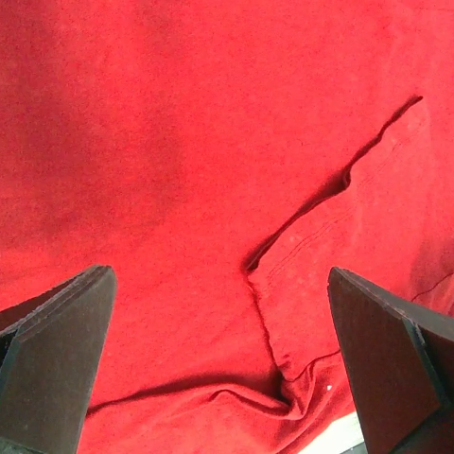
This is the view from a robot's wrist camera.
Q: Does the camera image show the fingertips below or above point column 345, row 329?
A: above
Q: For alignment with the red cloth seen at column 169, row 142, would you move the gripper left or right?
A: left
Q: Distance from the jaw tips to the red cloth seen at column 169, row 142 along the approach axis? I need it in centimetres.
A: 7.3 centimetres
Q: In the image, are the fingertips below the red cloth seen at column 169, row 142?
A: yes
